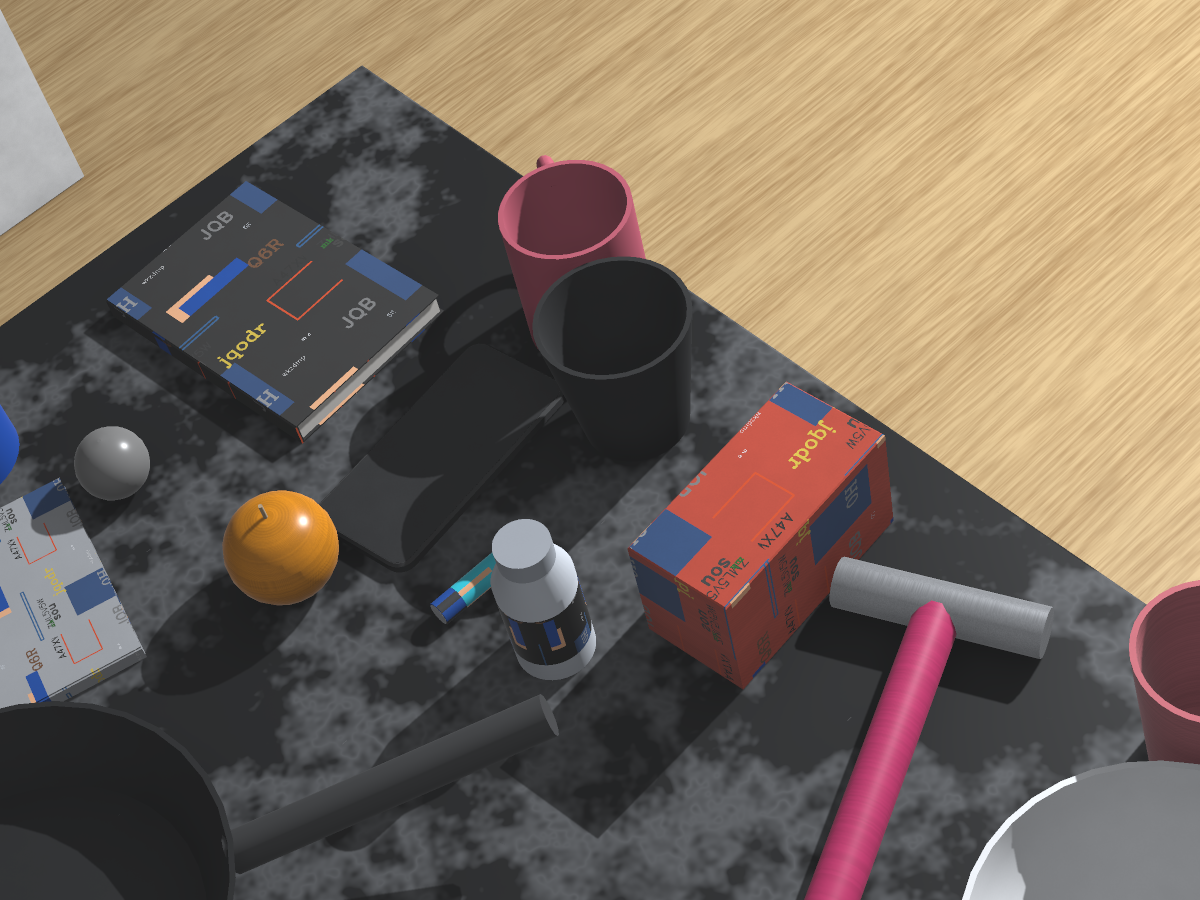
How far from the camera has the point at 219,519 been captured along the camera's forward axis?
1.214 m

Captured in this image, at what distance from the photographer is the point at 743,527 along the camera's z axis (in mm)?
1055

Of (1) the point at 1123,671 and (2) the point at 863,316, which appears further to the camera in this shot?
(2) the point at 863,316

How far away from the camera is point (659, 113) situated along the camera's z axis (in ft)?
8.604

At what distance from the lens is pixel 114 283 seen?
1.346m

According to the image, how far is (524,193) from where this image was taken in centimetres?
121.1

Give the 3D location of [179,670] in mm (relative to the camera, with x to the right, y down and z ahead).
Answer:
(-229, 120, 1154)

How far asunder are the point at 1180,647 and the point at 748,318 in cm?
141.9

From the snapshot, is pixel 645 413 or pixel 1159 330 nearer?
pixel 645 413

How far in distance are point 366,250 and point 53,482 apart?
24.1cm

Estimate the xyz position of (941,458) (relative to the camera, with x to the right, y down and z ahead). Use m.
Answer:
(0.359, 0.009, 2.232)

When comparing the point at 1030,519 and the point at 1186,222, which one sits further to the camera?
the point at 1186,222

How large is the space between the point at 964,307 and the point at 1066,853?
4.701 feet

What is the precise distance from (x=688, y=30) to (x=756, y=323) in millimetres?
510

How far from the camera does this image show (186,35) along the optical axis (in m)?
2.869

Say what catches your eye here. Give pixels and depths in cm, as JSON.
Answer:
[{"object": "ball", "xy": [111, 463], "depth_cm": 120.3}, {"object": "hammer", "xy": [908, 696], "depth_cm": 104.0}]

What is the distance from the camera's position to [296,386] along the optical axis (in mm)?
1245

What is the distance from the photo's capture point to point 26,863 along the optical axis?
1.091m
